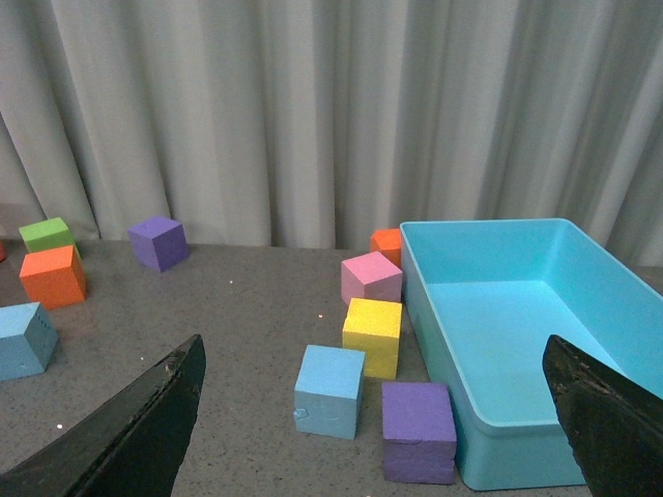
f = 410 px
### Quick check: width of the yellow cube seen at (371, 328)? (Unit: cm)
5.9

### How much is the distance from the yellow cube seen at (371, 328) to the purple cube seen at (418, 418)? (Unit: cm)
11.6

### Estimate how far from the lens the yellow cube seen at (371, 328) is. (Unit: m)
0.441

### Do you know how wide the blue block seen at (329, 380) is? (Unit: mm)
60

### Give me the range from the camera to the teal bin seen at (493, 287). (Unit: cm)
60.7

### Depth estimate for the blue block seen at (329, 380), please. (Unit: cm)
38.4

